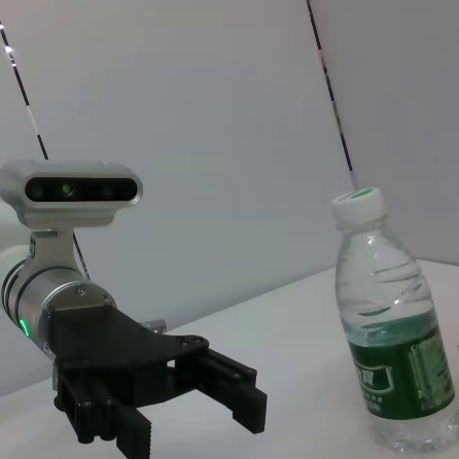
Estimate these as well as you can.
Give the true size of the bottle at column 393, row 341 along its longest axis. 7.2 in
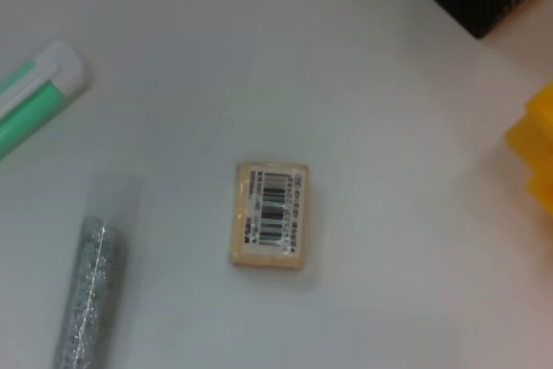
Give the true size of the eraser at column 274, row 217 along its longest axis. 1.3 in
